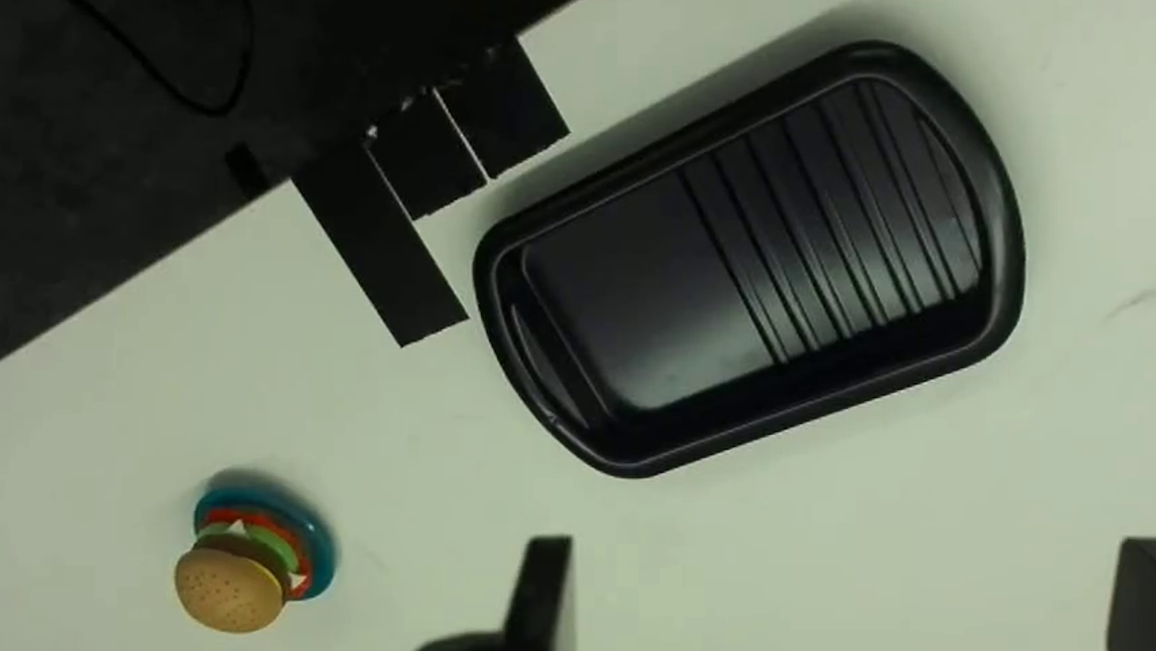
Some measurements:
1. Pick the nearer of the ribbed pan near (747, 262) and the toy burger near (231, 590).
ribbed pan
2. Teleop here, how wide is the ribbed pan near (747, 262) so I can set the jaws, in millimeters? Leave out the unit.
153
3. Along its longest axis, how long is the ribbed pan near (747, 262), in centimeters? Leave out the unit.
25.9
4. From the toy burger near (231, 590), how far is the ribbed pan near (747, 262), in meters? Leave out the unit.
0.389
